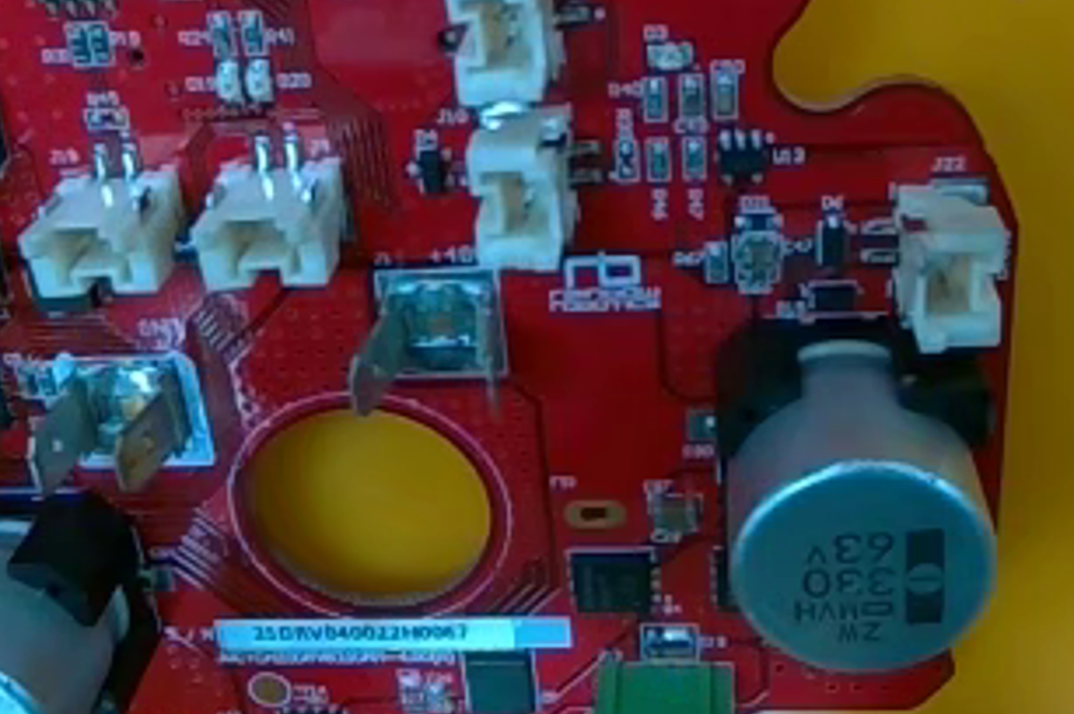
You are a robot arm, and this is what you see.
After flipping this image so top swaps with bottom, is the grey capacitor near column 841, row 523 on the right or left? Right.
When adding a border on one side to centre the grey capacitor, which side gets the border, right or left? Right.
